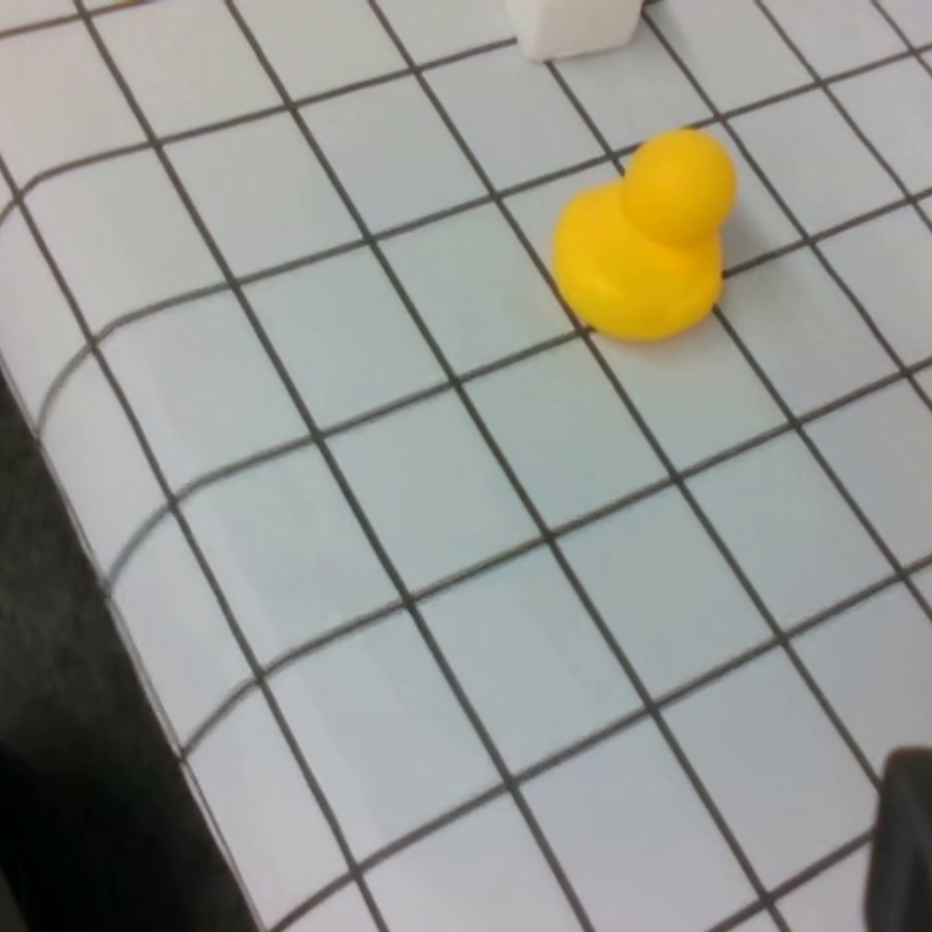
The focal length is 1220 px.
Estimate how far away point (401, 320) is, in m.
0.39
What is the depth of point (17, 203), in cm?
38.6
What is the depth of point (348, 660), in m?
0.34
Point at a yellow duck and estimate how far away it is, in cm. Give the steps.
Pixel: (649, 239)
Opposite edges: (624, 341), (657, 135)
Span in pixels = sqrt((657 - 624)^2 + (341 - 135)^2) = 209 px
Real span ≈ 6.4 cm
Depth = focal length * real span / span in pixels = 1220 * 6.4 / 209 = 37.4 cm
